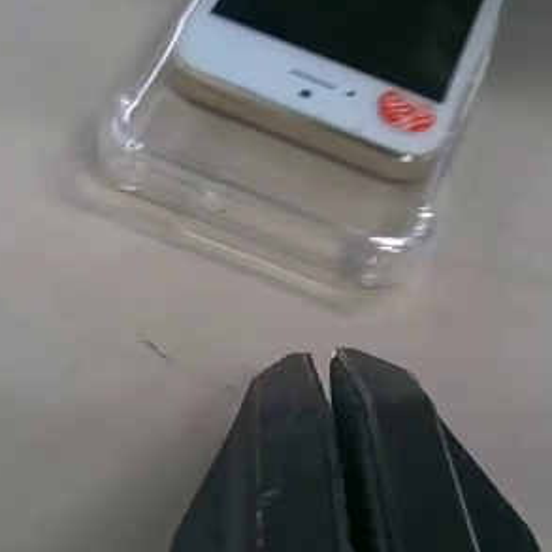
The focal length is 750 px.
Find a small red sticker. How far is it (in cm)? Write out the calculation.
Location: (400, 112)
Endpoints: (379, 102), (431, 125)
Span in pixels = √((431 − 379)² + (125 − 102)²) = 57 px
True span ≈ 1.0 cm
Depth = focal length × true span ÷ span in pixels = 750 × 1.0 ÷ 57 = 13.2 cm
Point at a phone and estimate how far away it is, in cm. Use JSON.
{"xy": [341, 32], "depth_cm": 14.5}
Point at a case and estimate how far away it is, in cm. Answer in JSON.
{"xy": [228, 191], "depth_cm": 13.0}
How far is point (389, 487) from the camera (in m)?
0.066
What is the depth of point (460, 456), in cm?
7.0
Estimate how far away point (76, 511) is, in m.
0.094
